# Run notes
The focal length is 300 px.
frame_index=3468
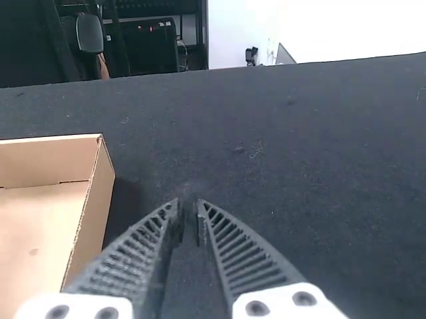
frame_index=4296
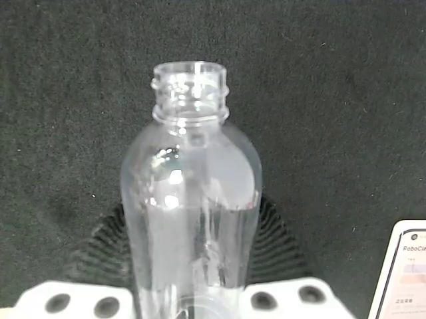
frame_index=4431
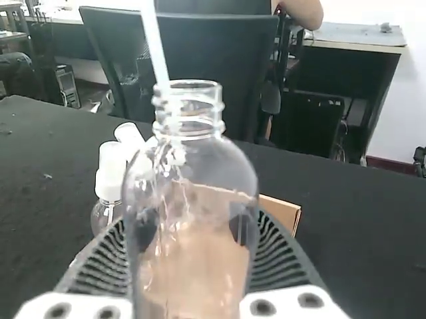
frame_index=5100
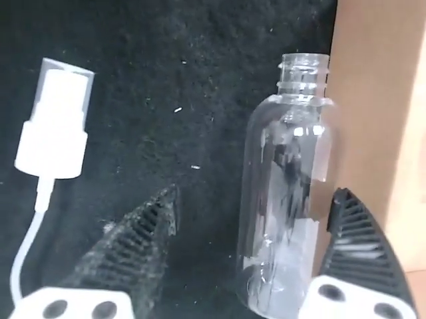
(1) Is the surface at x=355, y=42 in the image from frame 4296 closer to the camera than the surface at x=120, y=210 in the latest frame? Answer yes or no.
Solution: No.
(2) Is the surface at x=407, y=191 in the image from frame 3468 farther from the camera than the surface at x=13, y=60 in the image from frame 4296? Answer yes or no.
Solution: Yes.
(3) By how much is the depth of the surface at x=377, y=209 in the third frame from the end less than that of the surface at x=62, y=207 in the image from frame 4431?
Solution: 14.6 centimetres.
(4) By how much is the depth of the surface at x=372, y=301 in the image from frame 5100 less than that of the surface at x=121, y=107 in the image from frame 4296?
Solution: 10.6 centimetres.
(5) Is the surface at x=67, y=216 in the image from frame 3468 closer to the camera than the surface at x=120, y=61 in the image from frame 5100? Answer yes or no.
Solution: No.
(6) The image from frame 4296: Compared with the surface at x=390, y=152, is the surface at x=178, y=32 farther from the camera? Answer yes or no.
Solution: No.
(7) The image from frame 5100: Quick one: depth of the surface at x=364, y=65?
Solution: Roughly 12.9 centimetres.
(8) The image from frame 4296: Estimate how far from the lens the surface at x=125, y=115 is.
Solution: Roughly 18.1 centimetres.
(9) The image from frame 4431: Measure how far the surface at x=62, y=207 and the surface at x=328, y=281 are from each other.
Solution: Roughly 30.2 centimetres.
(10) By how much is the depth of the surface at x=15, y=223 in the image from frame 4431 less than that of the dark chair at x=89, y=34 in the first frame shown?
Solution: 32.1 centimetres.
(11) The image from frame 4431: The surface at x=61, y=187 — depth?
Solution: Roughly 39.4 centimetres.
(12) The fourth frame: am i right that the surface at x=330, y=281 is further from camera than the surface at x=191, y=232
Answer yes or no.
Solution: No.
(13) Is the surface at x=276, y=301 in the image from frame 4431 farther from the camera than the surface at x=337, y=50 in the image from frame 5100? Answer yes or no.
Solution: No.
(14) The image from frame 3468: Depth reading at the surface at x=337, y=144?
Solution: Roughly 29.6 centimetres.
